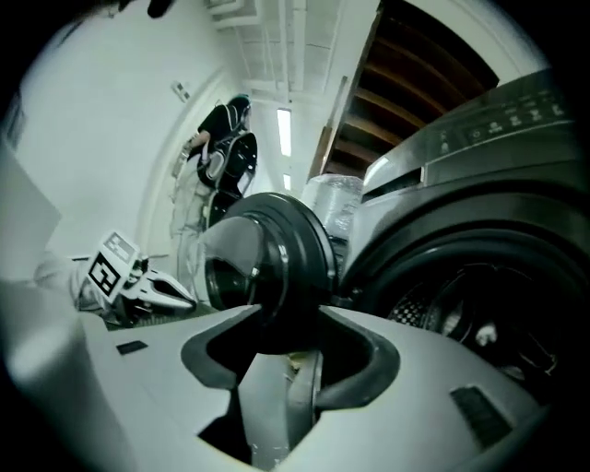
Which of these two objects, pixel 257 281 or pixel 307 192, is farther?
pixel 307 192

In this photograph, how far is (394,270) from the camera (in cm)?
18.3

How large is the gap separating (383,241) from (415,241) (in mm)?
60

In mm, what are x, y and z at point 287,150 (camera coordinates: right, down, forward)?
(-119, -1770, 2556)

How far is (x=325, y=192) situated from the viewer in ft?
2.732

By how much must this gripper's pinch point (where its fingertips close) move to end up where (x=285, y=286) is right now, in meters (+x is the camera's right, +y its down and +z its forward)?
(-0.010, 0.052, 0.182)

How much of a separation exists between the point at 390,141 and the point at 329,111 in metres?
0.998

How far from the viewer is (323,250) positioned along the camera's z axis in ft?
0.945

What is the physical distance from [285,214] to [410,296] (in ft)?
1.069

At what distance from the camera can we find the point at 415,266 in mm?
151

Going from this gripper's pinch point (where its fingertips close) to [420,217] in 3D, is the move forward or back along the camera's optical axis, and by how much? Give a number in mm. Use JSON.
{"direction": "forward", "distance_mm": 45}

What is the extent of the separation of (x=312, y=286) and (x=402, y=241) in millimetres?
187

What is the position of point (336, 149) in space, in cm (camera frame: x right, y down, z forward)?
(45.9, -93.9, 130.5)

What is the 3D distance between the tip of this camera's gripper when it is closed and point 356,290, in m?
0.207

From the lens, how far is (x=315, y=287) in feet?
0.917

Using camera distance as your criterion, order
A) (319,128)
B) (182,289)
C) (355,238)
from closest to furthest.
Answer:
(182,289), (355,238), (319,128)

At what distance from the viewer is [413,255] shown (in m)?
0.156

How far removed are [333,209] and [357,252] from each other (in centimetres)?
58.2

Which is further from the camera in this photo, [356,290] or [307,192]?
[307,192]

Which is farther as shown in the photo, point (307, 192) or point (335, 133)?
point (335, 133)

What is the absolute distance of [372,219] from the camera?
0.828 feet

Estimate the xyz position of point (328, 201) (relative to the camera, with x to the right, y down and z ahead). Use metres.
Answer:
(0.218, -0.221, 0.819)

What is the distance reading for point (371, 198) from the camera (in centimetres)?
28.5

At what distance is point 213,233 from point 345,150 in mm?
1514

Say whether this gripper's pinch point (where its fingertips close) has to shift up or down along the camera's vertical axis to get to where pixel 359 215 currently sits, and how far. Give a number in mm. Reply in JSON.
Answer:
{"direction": "up", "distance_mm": 108}

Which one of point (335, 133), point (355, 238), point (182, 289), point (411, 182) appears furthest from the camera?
point (335, 133)

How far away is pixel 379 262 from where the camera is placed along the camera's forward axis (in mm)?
218
